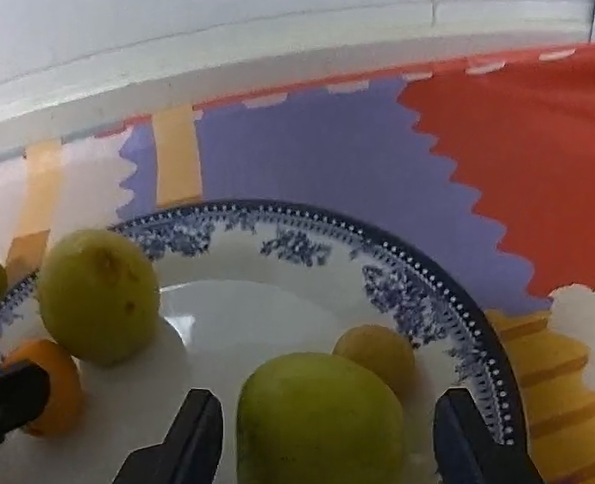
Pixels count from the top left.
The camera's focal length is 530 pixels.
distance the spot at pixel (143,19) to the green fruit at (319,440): 27 centimeters
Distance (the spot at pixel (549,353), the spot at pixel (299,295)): 10 centimeters
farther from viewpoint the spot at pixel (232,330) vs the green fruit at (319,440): The spot at pixel (232,330)
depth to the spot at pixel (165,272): 22 centimeters
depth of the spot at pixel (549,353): 18 centimeters
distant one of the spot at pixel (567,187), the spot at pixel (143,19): The spot at pixel (143,19)
